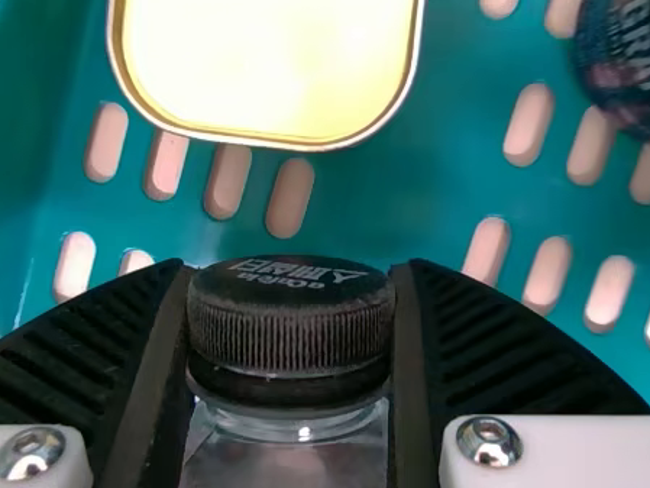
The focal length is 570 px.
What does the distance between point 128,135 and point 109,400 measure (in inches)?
3.69

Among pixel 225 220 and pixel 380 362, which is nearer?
pixel 380 362

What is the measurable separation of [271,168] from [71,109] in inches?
2.25

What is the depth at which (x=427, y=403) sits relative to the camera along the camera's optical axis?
0.271 feet

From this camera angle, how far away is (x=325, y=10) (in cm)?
10.1

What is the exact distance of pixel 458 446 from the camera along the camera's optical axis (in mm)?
68

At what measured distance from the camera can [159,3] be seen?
10.1 cm

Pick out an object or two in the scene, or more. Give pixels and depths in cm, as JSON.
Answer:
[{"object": "rounded yellow tin", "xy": [271, 5], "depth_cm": 10.1}]

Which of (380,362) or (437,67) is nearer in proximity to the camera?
(380,362)

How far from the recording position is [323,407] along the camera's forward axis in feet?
0.33

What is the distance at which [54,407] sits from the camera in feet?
0.27

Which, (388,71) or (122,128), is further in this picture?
(122,128)

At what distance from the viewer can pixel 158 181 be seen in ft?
0.52

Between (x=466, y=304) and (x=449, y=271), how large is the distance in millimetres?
14

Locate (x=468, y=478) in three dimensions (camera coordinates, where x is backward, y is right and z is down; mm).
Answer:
(-63, 16, 26)

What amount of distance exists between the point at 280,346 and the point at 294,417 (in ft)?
0.04

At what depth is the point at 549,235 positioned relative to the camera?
0.15 metres

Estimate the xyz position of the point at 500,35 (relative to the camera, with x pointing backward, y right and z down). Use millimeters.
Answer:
(-147, 47, -56)
